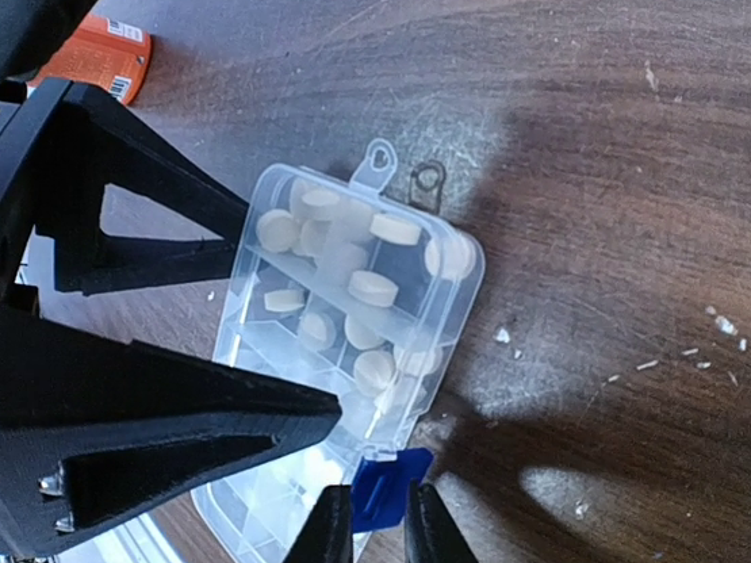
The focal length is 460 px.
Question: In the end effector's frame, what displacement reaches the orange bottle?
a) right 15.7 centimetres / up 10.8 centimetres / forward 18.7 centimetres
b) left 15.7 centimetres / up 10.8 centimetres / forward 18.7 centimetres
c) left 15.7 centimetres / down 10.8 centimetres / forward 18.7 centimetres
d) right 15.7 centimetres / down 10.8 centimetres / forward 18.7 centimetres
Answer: b)

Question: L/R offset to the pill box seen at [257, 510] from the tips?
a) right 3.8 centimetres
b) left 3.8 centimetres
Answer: b)

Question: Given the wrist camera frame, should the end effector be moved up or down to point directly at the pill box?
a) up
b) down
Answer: b)

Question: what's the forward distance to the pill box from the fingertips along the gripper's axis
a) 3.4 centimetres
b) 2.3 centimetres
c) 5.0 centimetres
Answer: b)

